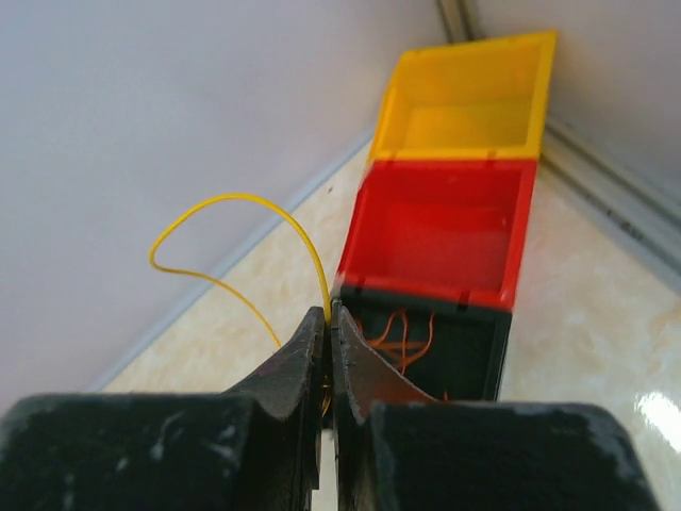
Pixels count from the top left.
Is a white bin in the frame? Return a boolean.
false
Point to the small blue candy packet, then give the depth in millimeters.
This image doesn't seem to have a small blue candy packet in it.
